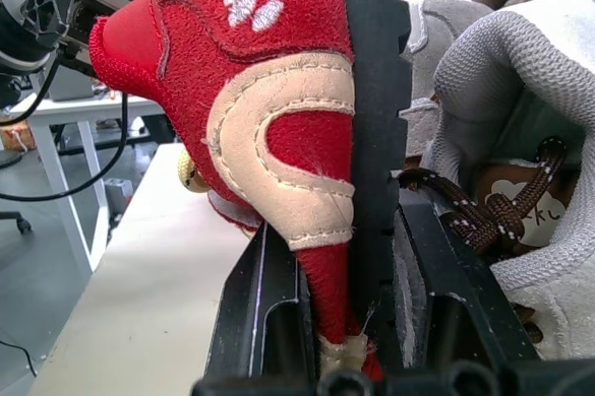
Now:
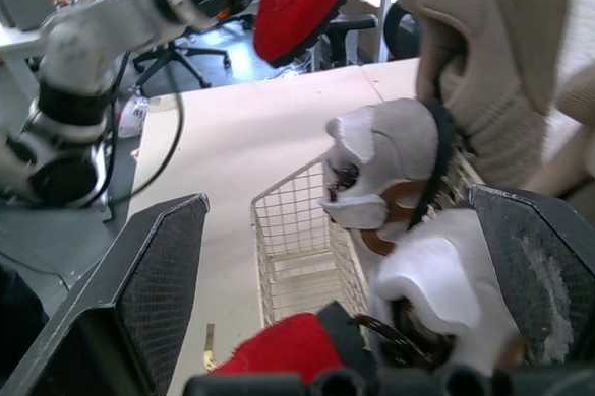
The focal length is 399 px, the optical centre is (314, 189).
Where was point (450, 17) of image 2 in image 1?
out of view
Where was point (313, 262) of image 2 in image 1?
hidden
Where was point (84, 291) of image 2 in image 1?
on the gripper
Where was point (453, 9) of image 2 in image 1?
out of view
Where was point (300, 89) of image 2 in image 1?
hidden
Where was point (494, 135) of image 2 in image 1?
hidden
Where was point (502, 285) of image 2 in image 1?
on the gripper
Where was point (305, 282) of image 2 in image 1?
hidden
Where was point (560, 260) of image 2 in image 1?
on the gripper
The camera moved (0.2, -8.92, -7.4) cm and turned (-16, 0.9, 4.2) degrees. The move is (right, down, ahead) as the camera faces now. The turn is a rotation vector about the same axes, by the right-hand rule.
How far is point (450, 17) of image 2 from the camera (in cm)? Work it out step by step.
Match in image 1: out of view, so can't triangulate
Depth by eye ≈ 19.8 cm
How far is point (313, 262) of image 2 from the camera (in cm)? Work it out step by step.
Match in image 1: hidden, so can't triangulate
Depth by eye ≈ 41.3 cm
